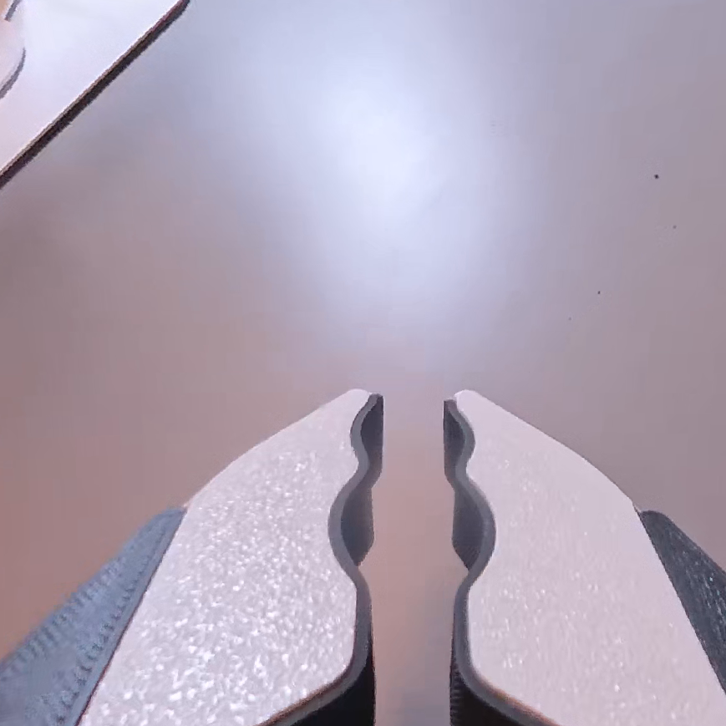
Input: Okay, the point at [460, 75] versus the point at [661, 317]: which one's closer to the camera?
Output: the point at [661, 317]
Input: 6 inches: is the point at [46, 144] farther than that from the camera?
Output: yes
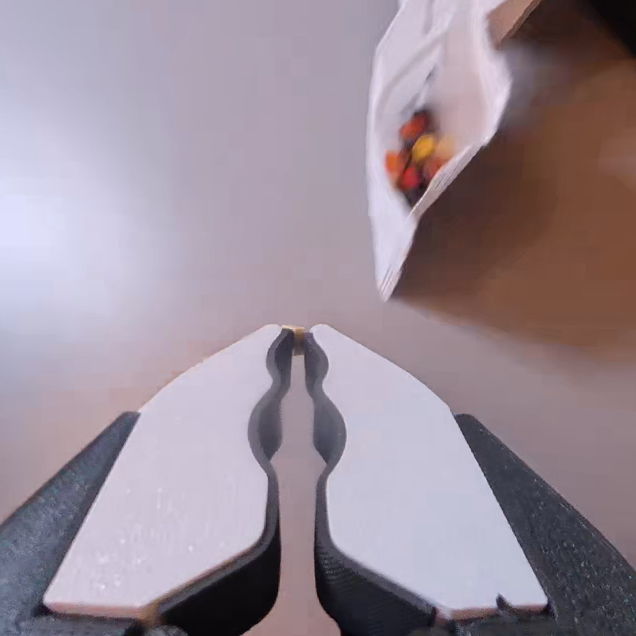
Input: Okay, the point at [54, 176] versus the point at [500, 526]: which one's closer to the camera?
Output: the point at [500, 526]
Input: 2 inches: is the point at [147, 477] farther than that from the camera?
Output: yes
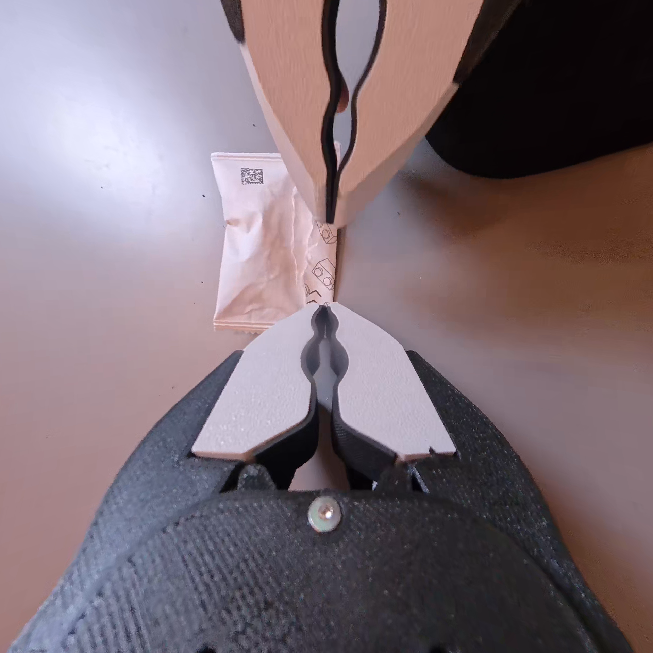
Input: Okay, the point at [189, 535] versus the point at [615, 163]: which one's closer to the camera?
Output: the point at [189, 535]
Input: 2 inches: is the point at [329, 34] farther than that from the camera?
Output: yes
